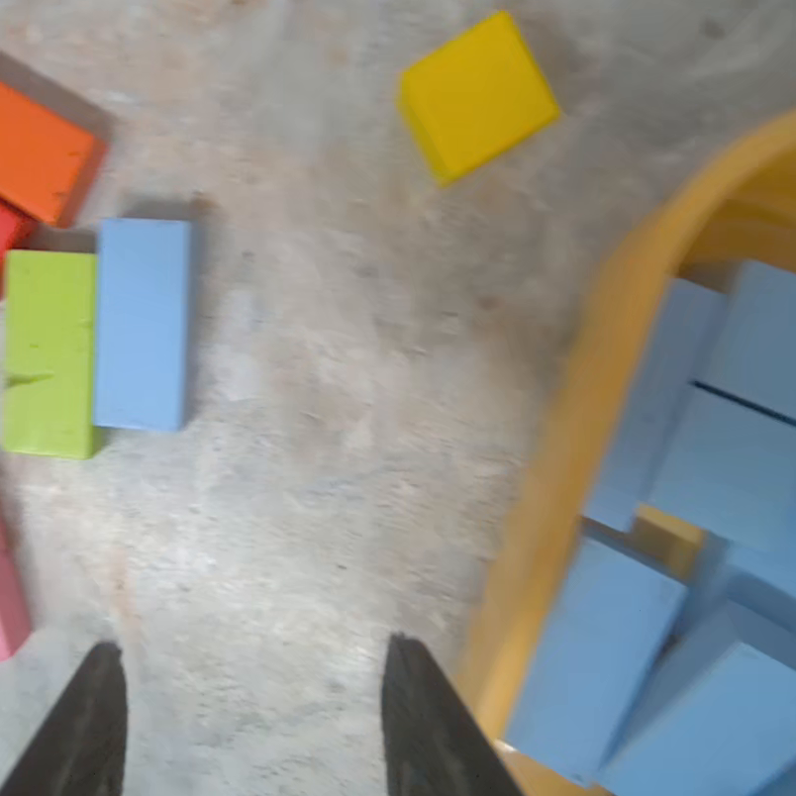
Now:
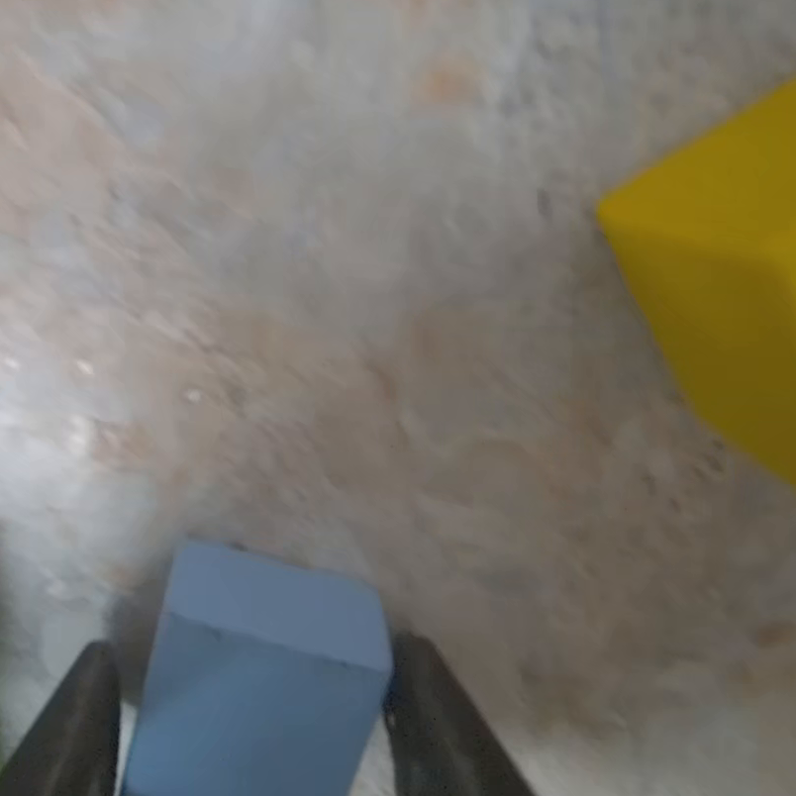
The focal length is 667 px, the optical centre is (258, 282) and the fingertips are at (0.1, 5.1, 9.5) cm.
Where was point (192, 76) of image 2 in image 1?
[243, 52]
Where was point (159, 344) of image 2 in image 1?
[222, 157]
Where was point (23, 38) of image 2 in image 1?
[183, 37]
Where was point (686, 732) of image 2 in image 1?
[454, 357]
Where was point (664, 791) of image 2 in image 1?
[446, 393]
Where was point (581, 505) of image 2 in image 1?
[397, 234]
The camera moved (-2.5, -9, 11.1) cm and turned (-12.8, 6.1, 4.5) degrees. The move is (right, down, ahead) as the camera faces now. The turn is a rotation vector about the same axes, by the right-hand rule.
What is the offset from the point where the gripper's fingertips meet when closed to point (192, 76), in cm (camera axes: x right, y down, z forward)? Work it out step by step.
Match in image 1: (243, 52)
Lens distortion: small, but non-square pixels can throw off triangulation
Estimated depth ≈ 8.1 cm
Right of the camera ≈ -0.8 cm
Down from the camera ≈ -2.3 cm
Offset = (right, down, depth) - fingertips = (-0.8, -2.3, 8.1) - (0.1, 5.1, 9.5) = (-0.9, -7.4, -1.4) cm
Is that point where the fingertips would close? no
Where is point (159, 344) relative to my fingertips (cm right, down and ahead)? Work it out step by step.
Match in image 1: (222, 157)
Lens distortion: small
Without the rotation = (222, 157) rotated by (12.8, -6.1, -4.5) degrees = (128, -3)
Disparity in y = -3 - 344 = -347 px
Pixels from centre = -3 - 282 = -285 px
Depth = (focal length × move down - pixels from centre × move ahead) / disparity = (667 × (-9) - (-285) × 11.1) / (-347) = (-6003 - (-3163.5)) / (-347) = -2839.5 / (-347) = 8.2 cm
Right of the camera = (x - centre x) × depth / focal length = (159 - 258) × 8.2 / 667 = -1.2 cm
Down from the camera = (y - centre y) × depth / focal length = (344 - 282) × 8.2 / 667 = 0.8 cm
Offset = (right, down, depth) - fingertips = (-1.2, 0.8, 8.2) - (0.1, 5.1, 9.5) = (-1.3, -4.3, -1.3) cm
Is that point where the fingertips would close? no
